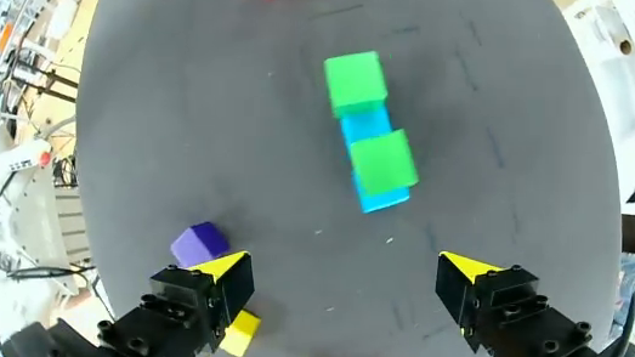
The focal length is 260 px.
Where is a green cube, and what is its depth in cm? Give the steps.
Position in the image: (383, 159)
Opposite edges: (355, 171), (410, 156)
Apparent span = √((410 − 355)² + (171 − 156)²) = 57 px
Physical span ≈ 3.0 cm
Depth = focal length × physical span ÷ apparent span = 260 × 3.0 ÷ 57 = 13.7 cm
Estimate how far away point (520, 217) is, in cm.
19.1
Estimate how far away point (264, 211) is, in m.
0.186
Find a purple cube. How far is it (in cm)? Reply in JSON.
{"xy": [202, 244], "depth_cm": 15.4}
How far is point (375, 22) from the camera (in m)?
0.200
